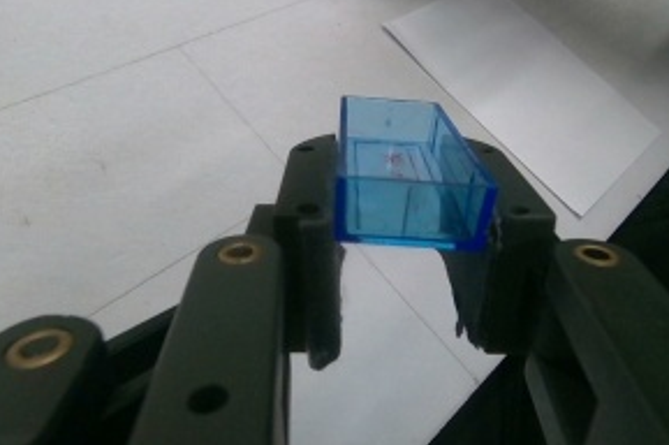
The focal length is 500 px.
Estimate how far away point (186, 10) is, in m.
0.247
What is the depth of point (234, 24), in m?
0.252
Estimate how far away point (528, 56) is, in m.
0.304
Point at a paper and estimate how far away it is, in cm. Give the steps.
Position in the image: (538, 98)
Opposite edges: (439, 1), (619, 174)
Span in the image = √((619 - 439)² + (174 - 1)²) = 250 px
True span ≈ 14.7 cm
Depth = focal length × true span / span in the image = 500 × 14.7 / 250 = 29.4 cm
